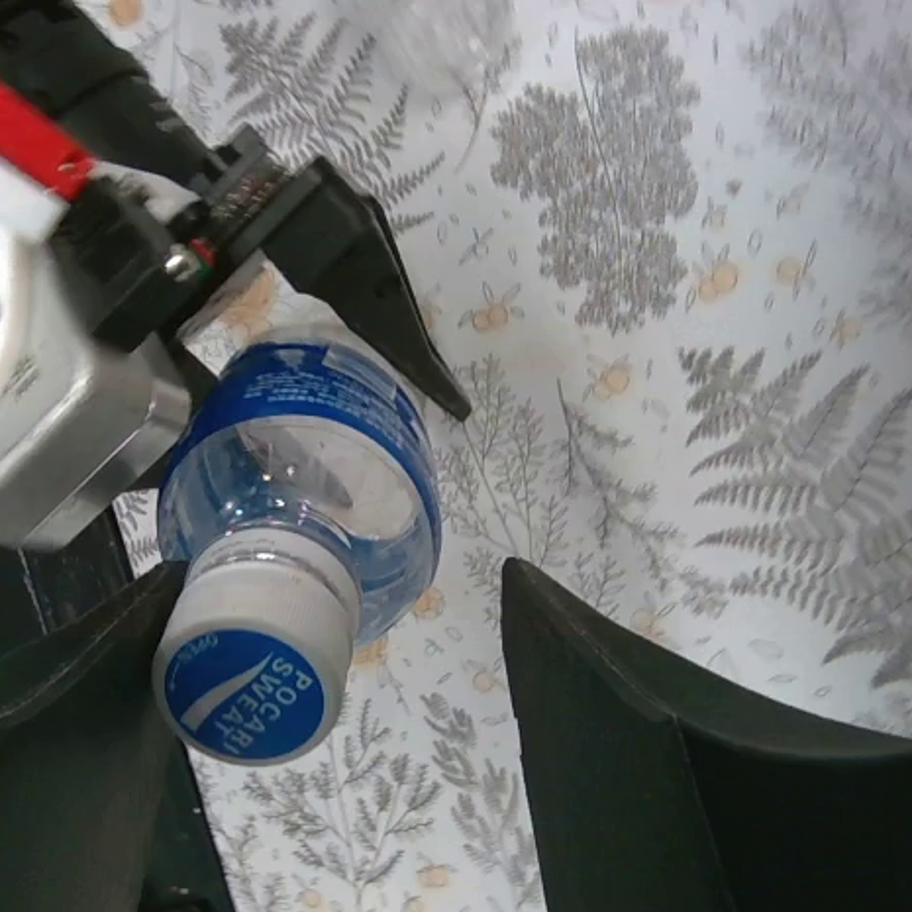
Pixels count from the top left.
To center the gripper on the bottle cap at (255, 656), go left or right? left
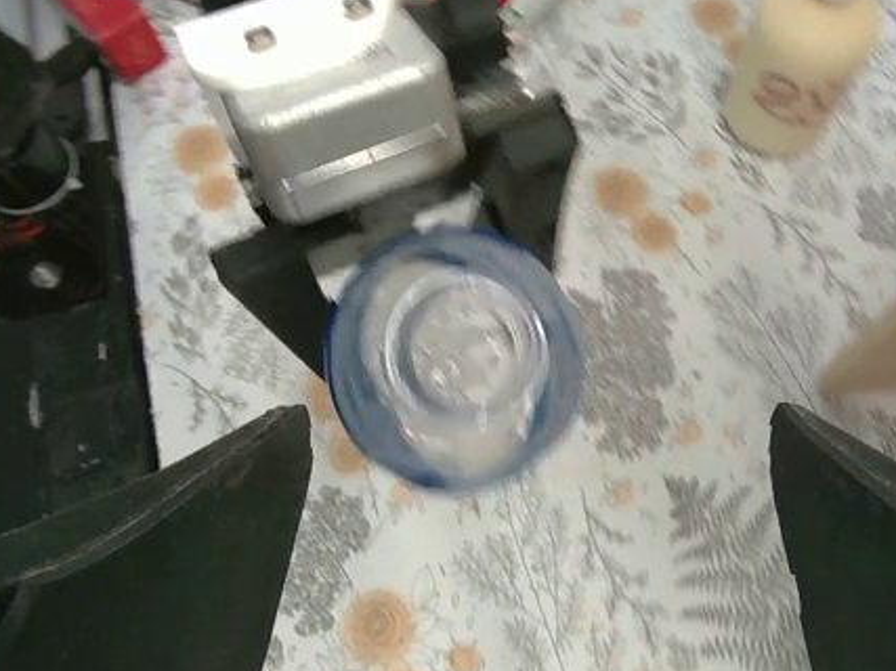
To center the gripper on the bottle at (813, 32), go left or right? right
